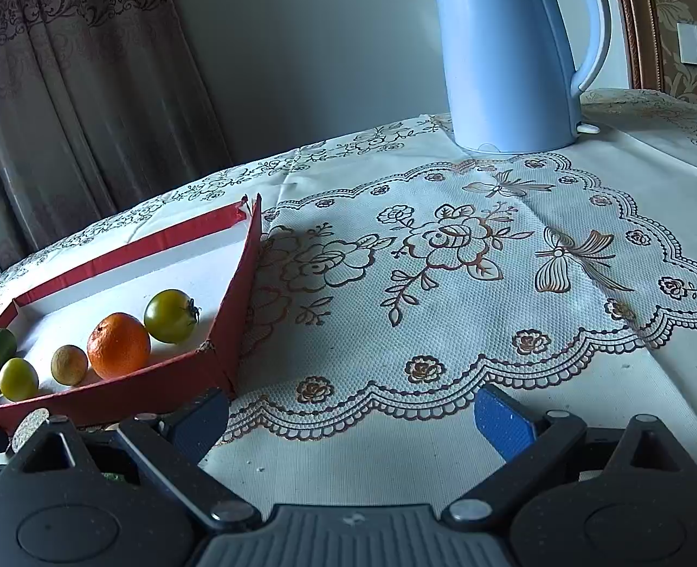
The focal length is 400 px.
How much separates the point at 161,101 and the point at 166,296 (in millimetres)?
1109

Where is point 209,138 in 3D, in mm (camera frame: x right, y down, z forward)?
(-468, -490, 1254)

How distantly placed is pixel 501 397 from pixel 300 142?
1.173 metres

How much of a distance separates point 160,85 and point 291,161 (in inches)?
32.93

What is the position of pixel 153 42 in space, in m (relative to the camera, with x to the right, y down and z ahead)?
(-0.614, -0.761, 1.006)

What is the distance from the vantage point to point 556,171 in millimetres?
323

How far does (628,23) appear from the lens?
1.755 feet

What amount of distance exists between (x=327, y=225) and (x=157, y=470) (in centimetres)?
28.2

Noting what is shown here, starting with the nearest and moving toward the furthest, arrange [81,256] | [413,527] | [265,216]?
[413,527] < [265,216] < [81,256]

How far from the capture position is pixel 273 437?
0.168 meters

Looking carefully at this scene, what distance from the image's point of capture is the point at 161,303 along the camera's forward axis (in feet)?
0.765

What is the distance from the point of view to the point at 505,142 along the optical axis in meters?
0.377

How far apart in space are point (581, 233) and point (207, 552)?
264mm

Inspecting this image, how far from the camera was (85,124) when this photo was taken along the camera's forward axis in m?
0.818

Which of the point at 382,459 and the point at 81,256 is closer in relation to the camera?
the point at 382,459

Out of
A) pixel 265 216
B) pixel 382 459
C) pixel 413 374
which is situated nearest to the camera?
pixel 382 459

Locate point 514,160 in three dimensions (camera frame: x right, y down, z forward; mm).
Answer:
(163, -122, 364)

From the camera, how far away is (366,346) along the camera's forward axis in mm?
205

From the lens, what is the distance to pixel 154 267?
0.346m

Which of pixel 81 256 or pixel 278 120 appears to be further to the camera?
pixel 278 120

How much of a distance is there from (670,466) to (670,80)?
0.914 metres

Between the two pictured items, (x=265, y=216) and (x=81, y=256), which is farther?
(x=81, y=256)

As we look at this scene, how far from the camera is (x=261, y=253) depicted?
1.060 feet
